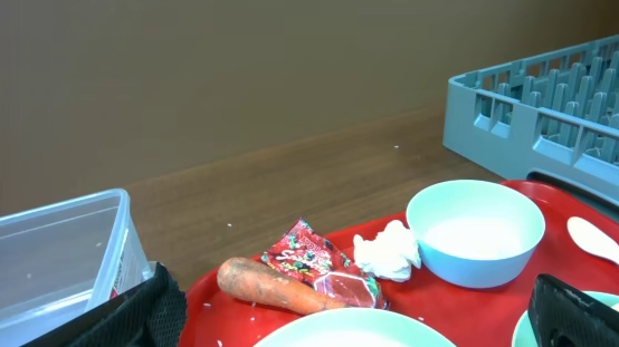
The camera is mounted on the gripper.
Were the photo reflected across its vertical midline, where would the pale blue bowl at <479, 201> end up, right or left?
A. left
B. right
A. left
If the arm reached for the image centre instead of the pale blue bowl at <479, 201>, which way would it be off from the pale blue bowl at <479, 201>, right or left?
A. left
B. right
A. left
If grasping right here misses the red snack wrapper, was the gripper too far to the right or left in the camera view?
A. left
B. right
B. right
